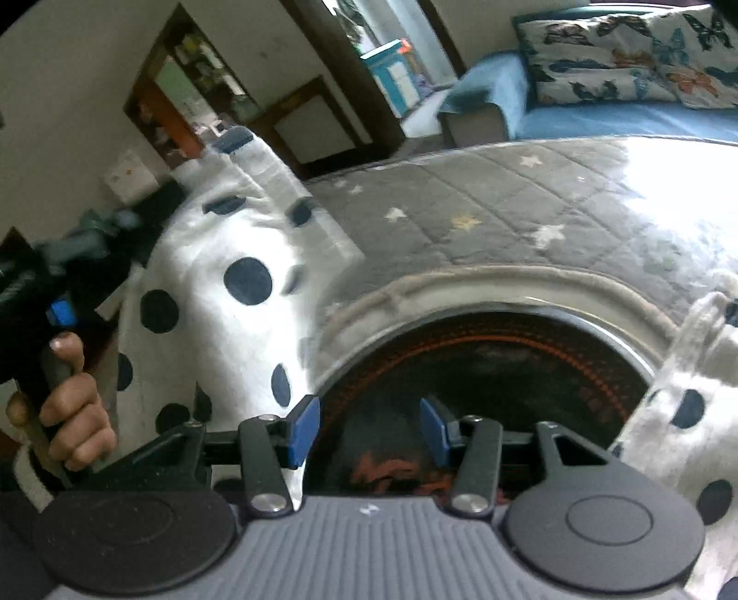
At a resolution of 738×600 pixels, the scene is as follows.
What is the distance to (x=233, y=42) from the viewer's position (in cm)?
180.2

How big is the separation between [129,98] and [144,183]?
1240 millimetres

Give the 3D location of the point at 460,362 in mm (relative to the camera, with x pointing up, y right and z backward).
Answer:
(-26, 54, -200)

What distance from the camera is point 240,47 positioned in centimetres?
183.0

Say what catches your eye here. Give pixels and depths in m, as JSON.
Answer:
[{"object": "grey quilted star-print mat", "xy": [461, 203], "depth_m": 0.298}]

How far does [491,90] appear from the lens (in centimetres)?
86.0

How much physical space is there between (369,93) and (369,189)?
212.2 cm

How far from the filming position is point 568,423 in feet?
0.475

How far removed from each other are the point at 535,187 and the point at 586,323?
152 mm

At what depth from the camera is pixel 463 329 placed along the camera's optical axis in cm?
21.4

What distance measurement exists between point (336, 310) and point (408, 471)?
15.7cm

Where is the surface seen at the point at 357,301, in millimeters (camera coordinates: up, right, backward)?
(15, -11, -284)

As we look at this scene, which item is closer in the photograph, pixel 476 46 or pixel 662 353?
pixel 662 353

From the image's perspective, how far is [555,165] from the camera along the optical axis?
0.878 ft

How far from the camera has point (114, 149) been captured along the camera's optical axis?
9.625 ft

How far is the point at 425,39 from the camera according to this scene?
278.6cm

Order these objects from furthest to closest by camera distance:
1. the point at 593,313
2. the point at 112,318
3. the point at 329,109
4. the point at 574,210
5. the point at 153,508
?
the point at 112,318 > the point at 329,109 > the point at 574,210 > the point at 593,313 > the point at 153,508

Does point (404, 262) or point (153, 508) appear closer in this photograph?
point (153, 508)
